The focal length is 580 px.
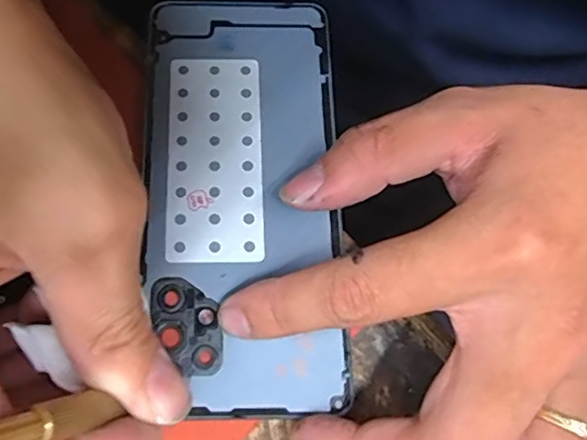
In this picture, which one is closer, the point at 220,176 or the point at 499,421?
the point at 499,421

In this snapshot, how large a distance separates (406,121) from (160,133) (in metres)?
0.09

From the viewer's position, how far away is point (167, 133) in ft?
0.69

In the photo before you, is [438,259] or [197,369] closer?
[438,259]

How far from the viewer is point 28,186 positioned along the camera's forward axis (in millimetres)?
118

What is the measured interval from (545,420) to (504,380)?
0.02 meters

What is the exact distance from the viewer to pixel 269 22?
23.1 centimetres

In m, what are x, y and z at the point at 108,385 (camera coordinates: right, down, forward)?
(-0.046, 0.041, 0.144)

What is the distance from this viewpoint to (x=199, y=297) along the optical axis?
197 mm

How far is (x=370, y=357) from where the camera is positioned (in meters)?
0.20

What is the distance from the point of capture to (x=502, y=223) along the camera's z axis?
0.16m

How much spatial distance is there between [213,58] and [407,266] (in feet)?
0.38

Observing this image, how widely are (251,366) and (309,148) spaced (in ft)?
0.27

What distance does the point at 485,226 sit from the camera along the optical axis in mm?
162

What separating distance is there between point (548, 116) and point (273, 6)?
0.372 feet

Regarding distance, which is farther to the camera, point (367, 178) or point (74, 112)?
point (367, 178)

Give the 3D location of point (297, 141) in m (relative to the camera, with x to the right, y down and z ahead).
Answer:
(0.001, -0.030, 0.219)

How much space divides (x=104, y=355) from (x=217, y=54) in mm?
129

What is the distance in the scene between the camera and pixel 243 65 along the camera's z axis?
0.22 meters

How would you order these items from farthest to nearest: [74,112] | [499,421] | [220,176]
[220,176] > [499,421] > [74,112]

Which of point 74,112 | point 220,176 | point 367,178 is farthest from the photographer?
point 220,176

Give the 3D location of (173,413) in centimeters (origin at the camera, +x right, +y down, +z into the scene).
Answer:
(-3.2, 5.0, 15.3)

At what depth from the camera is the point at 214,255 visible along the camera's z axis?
0.20 metres
